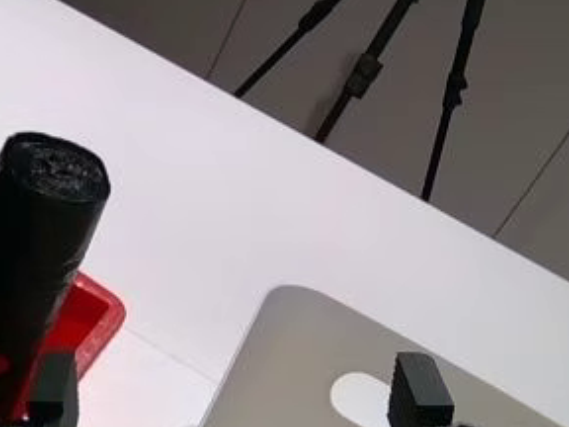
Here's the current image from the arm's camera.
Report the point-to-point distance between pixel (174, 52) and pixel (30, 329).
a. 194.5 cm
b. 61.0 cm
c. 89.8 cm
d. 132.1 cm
a.
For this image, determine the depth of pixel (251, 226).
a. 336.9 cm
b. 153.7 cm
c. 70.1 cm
c.
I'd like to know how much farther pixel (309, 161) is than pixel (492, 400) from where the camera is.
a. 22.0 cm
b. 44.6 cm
b.
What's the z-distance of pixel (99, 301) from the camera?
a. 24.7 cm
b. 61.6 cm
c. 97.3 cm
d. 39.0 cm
d.
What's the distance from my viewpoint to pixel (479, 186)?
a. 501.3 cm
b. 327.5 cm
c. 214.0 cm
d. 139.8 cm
c.
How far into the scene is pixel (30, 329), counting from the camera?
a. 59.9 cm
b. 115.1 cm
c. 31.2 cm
c.
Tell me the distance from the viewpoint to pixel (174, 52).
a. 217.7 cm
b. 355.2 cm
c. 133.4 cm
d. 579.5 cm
a.
